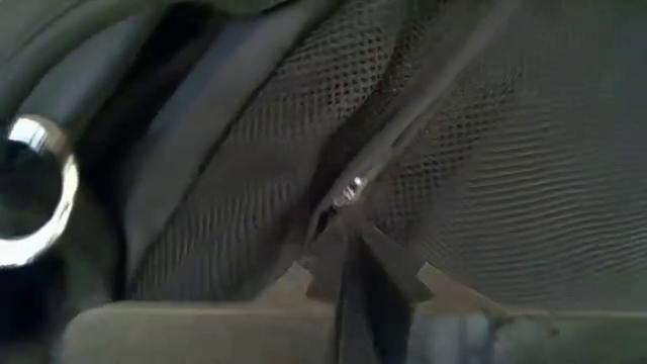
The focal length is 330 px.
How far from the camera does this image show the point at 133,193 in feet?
0.335

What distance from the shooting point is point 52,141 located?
9.0cm

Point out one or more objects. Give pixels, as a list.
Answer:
- shiny metal ring (36, 192)

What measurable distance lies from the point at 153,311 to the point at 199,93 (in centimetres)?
8.3

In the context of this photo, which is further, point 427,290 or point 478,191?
point 478,191

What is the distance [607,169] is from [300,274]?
0.128 meters

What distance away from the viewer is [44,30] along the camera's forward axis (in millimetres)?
85

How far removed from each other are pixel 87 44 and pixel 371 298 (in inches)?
4.04

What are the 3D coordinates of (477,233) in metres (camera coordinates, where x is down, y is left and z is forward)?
(0.018, -0.057, 0.119)

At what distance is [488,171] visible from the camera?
0.394 ft

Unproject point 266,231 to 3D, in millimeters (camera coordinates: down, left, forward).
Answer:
(15, 18, 106)

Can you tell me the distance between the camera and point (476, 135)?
0.396 ft

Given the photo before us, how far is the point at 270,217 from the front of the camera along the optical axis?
106mm

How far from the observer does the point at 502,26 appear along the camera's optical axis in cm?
11.6

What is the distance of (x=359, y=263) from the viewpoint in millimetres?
94

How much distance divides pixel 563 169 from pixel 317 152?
94 millimetres

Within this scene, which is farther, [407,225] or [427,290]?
[407,225]

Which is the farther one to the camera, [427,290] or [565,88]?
[565,88]
